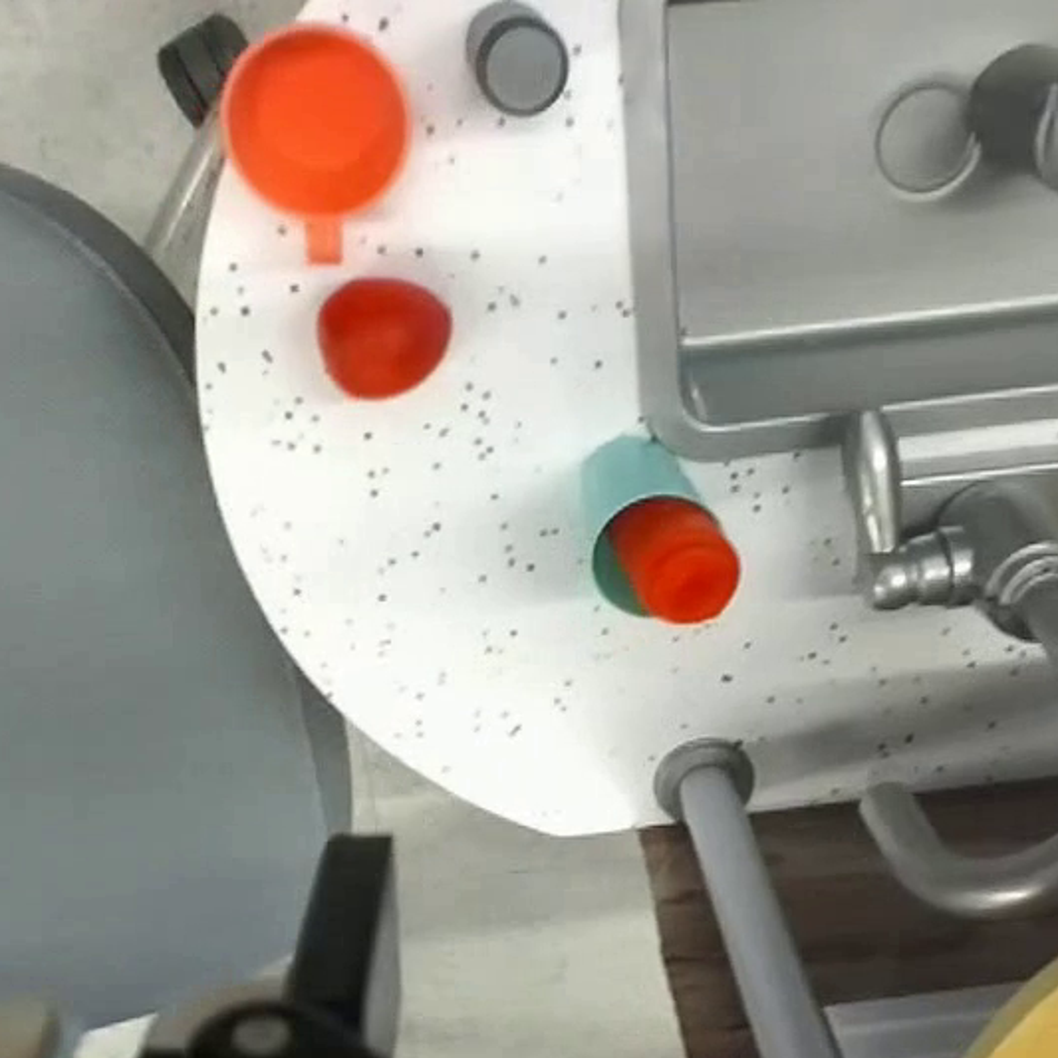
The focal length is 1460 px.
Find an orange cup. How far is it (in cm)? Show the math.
Location: (316, 102)
Endpoints: (253, 187), (394, 70)
Apparent span = √((394 − 253)² + (187 − 70)²) = 183 px
Physical span ≈ 5.5 cm
Depth = focal length × physical span ÷ apparent span = 1460 × 5.5 ÷ 183 = 43.9 cm
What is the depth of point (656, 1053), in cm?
145.7
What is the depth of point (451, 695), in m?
0.599
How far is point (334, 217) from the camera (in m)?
0.451
